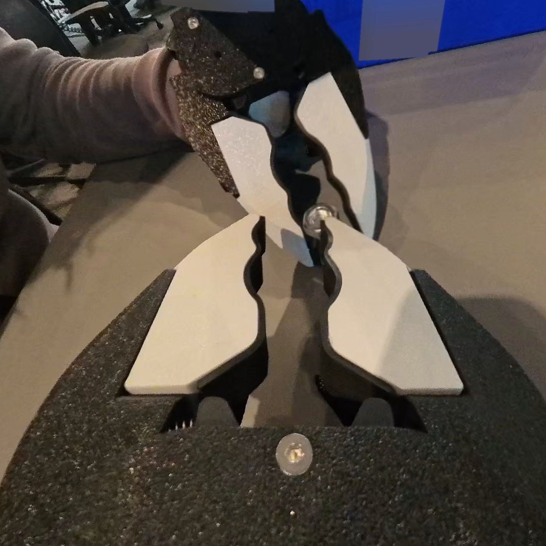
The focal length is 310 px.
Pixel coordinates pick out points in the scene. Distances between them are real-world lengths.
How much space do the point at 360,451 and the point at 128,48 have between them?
2155mm

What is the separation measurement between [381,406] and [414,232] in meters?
0.14

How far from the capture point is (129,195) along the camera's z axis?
287 mm

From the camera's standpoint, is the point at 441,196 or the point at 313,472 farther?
the point at 441,196

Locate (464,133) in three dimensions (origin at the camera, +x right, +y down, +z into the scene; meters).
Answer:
(0.135, -0.099, 0.197)

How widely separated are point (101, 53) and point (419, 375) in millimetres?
2636

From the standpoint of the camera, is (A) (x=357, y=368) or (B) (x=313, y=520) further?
(A) (x=357, y=368)

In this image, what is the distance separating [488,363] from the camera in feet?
0.21

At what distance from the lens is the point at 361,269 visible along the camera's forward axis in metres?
0.09

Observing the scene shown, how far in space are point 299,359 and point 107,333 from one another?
0.10m

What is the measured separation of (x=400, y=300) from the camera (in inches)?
3.19

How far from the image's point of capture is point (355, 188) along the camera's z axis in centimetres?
15.7

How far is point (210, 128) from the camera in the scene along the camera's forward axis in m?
0.16

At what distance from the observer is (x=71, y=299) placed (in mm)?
241

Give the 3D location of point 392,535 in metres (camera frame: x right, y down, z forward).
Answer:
(0.016, 0.034, 0.043)

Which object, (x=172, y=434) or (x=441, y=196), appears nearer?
(x=172, y=434)

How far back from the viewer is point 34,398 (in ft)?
0.68
